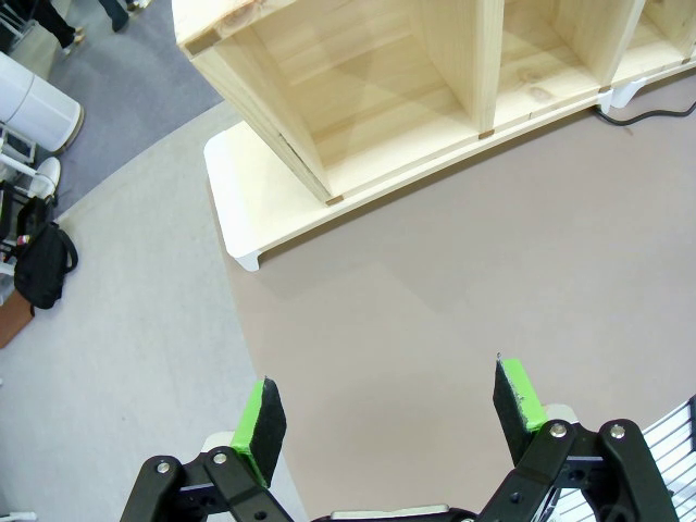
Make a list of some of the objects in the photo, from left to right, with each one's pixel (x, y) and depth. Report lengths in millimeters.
- brown cardboard box: [16, 312], 1704 mm
- black backpack: [41, 266], 1586 mm
- wooden shelf unit: [353, 97], 458 mm

